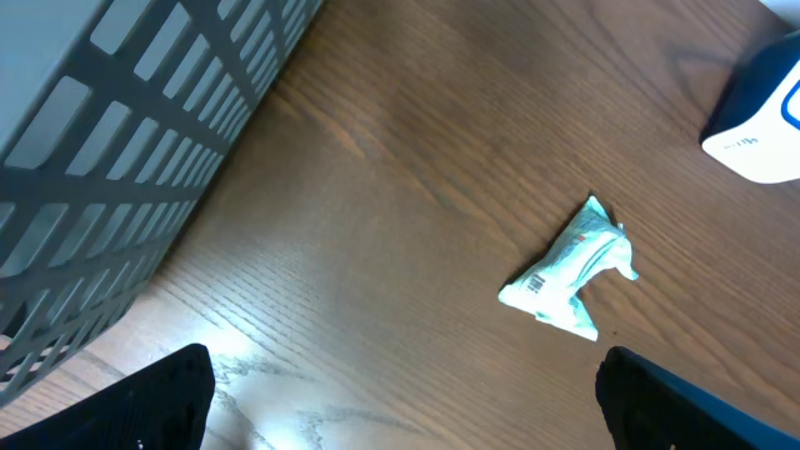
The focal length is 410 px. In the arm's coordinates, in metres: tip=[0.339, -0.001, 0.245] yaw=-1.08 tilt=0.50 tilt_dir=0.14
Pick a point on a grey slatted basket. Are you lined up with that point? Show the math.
Grey slatted basket: pixel (115, 149)
Where the gripper would land: (345, 267)
Gap right in the image ≈ -0.091 m
Gap up in the image ≈ 0.060 m
Image right, in the arm's axes = (cos(yaw), sin(yaw)) = (cos(-1.08), sin(-1.08)) = (0.471, -0.882)
Image up, in the arm's axes = (-sin(yaw), cos(yaw)) = (0.882, 0.471)
Move = gap right × image right + gap up × image up = -0.091 × (0.471, -0.882) + 0.060 × (0.882, 0.471) = (0.010, 0.109) m
New position = tip + move = (0.339, -0.001) + (0.010, 0.109) = (0.349, 0.108) m
Length of the move = √(0.010² + 0.109²) = 0.109 m
Lined up (within 0.02 m)? 0.109 ≥ 0.02, so no
